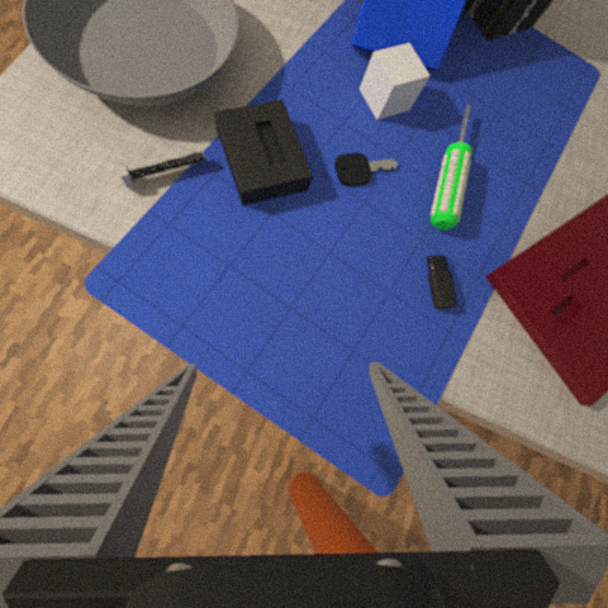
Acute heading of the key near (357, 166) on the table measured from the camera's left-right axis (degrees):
13°
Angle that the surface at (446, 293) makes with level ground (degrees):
0°
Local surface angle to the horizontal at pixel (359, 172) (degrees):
0°
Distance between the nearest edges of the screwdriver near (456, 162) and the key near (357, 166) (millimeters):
31 mm
